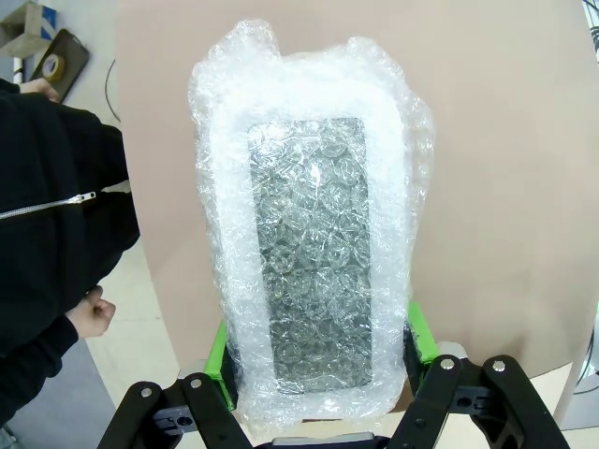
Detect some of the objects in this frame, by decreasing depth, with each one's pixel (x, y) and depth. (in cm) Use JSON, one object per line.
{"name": "yellow tape roll", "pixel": [53, 65], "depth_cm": 112.5}
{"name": "black tray", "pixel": [65, 44], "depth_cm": 112.3}

